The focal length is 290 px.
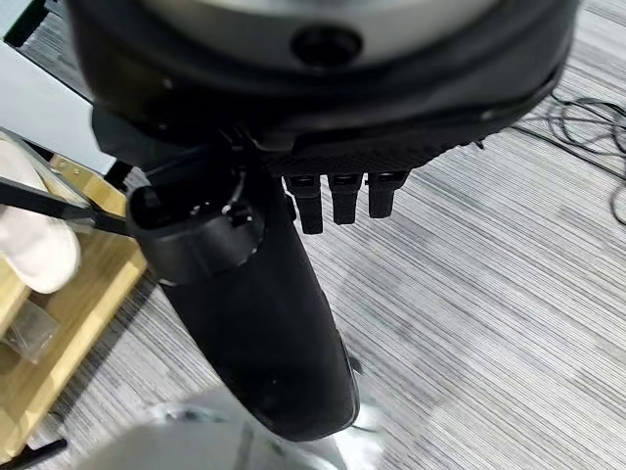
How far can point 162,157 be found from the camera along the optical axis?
0.064m

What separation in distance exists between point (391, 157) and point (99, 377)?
842 millimetres

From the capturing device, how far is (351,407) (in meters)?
0.114

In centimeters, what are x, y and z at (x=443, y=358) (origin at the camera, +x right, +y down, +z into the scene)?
(24.2, 21.3, 54.9)

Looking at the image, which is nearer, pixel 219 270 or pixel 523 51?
pixel 523 51

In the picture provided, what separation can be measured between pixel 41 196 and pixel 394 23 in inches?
18.14

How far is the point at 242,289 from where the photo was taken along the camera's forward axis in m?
0.075

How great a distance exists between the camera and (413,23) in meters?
0.044

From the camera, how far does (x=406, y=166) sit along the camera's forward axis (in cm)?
7.7

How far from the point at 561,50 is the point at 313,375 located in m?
0.100

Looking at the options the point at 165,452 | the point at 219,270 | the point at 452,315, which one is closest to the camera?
the point at 219,270

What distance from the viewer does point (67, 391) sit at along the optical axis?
68.0 centimetres

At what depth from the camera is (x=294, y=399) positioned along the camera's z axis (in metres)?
0.098

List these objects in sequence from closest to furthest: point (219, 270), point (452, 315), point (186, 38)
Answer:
1. point (186, 38)
2. point (219, 270)
3. point (452, 315)

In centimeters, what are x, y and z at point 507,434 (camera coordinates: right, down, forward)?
(33.3, 32.6, 50.6)

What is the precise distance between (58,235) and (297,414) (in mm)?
427

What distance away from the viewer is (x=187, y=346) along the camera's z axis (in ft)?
2.075

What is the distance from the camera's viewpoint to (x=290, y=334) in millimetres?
88

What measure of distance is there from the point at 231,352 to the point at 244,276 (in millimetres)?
25

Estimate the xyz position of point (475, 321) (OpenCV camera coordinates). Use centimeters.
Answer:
(30.5, 14.6, 55.5)

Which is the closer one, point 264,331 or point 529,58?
point 529,58

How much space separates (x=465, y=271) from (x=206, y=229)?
610 mm

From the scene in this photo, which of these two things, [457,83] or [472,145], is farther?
[472,145]
